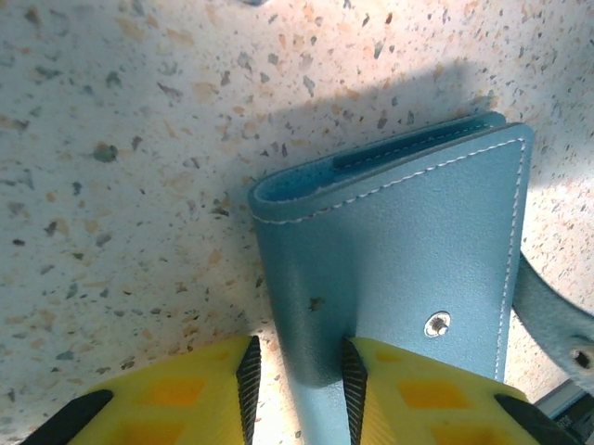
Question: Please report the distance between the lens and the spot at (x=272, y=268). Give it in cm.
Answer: 7.3 cm

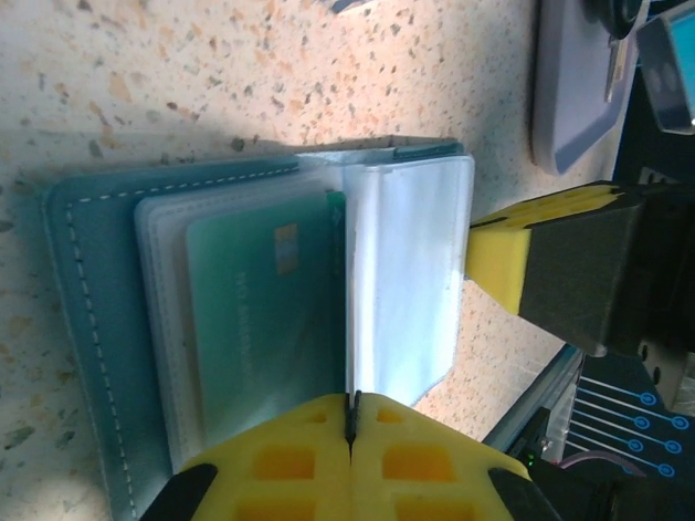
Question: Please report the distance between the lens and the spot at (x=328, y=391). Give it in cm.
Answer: 13.2 cm

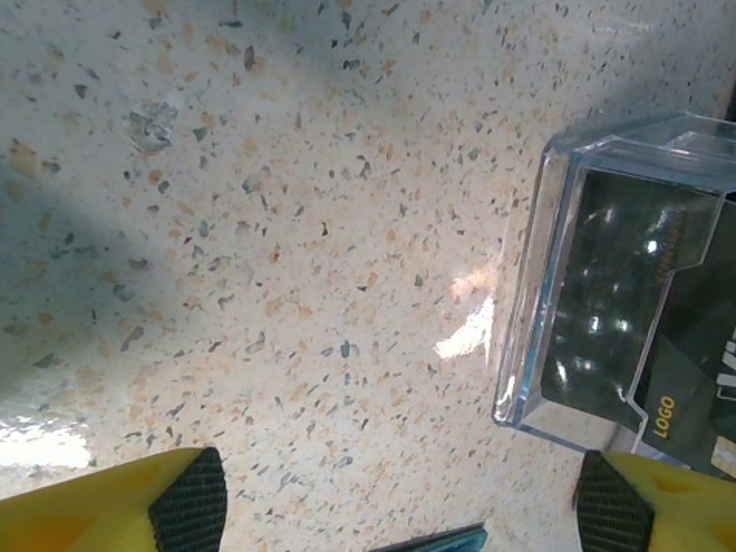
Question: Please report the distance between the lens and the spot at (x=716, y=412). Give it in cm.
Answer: 16.4 cm

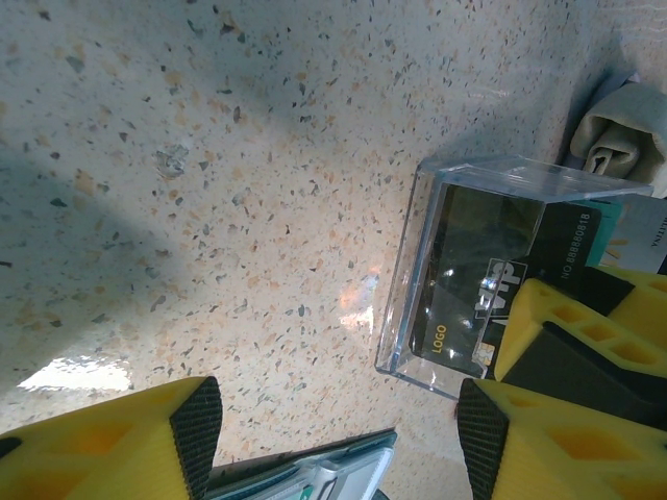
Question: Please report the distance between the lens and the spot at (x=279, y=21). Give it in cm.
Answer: 9.8 cm

